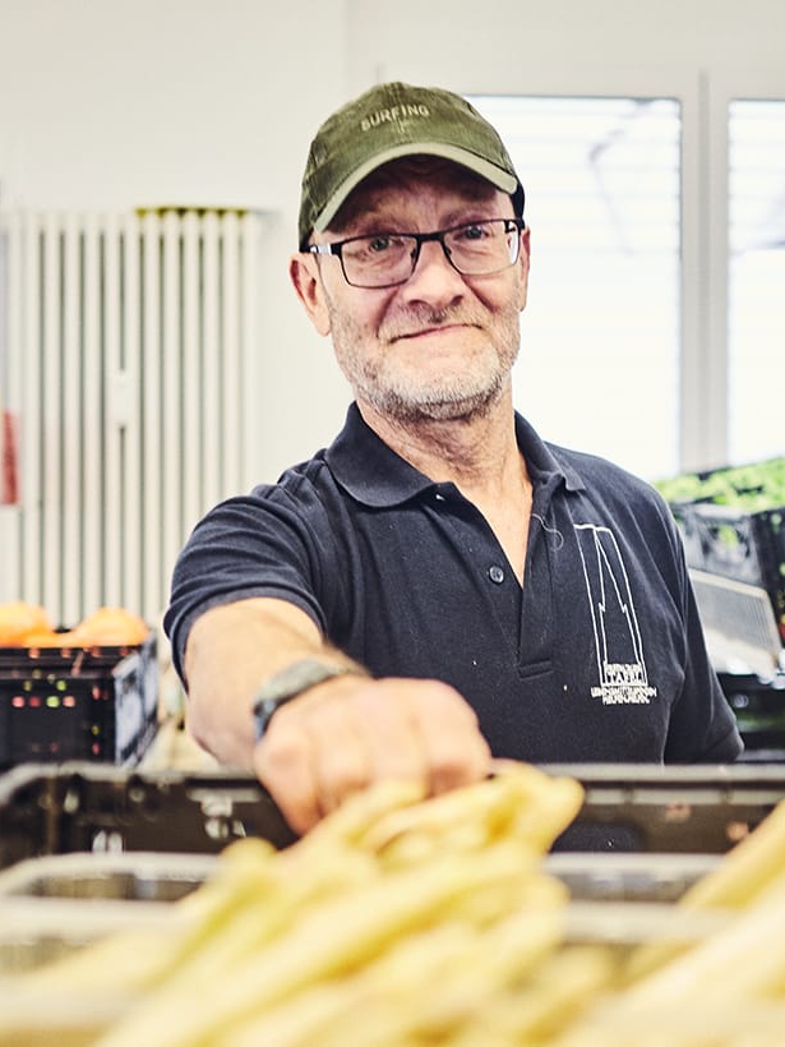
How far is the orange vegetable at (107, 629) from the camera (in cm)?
333.6
